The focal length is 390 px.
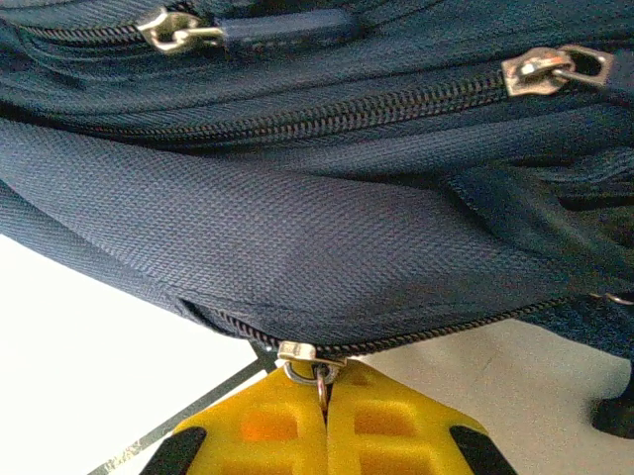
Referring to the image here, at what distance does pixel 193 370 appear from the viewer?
13.0cm

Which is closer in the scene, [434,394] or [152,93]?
[152,93]

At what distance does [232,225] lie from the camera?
6.9cm

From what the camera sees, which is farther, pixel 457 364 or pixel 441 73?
pixel 457 364

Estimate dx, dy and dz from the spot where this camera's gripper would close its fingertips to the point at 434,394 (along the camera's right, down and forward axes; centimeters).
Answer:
(3.4, 1.3, 2.7)

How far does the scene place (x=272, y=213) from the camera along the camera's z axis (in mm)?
69

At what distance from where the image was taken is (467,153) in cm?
8.1

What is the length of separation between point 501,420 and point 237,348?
8.5 centimetres

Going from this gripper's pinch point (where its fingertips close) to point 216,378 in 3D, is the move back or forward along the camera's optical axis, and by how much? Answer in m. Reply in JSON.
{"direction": "forward", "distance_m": 0.035}

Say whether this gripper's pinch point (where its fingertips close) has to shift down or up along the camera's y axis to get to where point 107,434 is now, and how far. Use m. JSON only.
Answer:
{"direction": "down", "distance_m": 0.029}

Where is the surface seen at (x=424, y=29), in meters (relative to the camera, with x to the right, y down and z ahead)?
(0.023, -0.045, 0.081)

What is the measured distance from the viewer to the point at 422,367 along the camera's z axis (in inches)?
4.81

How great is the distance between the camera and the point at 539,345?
120mm

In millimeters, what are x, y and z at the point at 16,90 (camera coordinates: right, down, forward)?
(-66, -33, 85)

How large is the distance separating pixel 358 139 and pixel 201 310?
49 millimetres

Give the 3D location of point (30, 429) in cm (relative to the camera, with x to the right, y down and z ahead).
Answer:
(-9.6, 6.3, 13.0)

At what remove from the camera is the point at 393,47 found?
8.1 cm

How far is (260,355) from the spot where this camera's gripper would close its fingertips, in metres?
0.04

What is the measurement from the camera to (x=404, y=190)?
7.6 centimetres

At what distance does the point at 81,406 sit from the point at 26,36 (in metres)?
0.11

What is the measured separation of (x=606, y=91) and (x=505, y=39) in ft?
0.07

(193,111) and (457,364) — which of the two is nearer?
(193,111)

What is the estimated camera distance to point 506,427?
0.12 m

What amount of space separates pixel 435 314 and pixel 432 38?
0.186 ft

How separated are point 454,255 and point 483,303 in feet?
0.04
